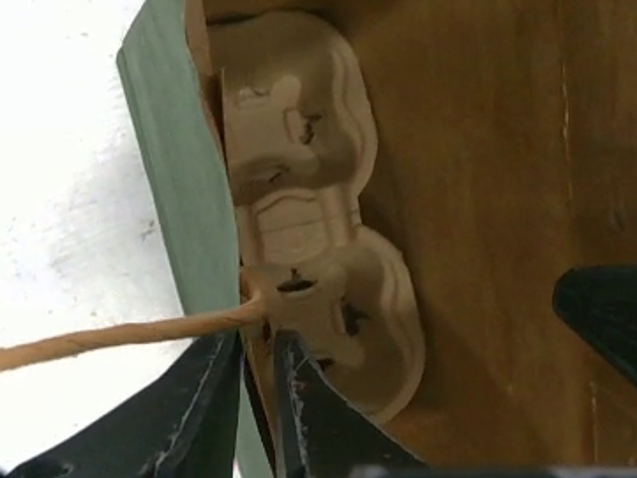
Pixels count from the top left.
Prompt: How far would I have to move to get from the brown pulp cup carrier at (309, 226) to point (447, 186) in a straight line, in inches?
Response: 3.3in.

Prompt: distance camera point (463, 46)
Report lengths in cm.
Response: 25.4cm.

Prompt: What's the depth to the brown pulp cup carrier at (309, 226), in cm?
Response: 34.8cm.

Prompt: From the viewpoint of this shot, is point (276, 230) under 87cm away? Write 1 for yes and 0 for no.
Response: 1

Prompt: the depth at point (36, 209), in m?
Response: 0.363m.

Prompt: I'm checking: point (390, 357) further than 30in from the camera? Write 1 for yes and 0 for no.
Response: 0

